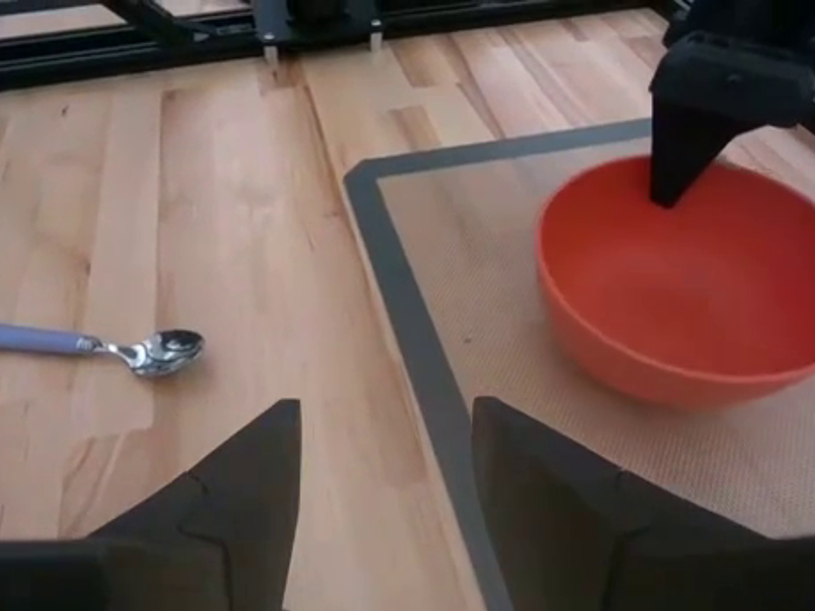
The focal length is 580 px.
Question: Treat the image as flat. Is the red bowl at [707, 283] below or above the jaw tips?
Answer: In the image, the red bowl at [707, 283] is above the jaw tips.

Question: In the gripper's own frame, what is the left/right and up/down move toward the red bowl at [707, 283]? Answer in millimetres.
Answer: Move 206 millimetres right and 40 millimetres down.

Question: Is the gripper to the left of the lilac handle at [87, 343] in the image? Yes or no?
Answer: No

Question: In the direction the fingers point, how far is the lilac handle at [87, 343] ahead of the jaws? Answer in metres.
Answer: 0.224 metres in the pointing direction.

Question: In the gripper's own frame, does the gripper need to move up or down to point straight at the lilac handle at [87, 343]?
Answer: Move the gripper down.

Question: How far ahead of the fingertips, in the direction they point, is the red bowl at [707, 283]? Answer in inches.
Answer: That'd be 9.0 inches.

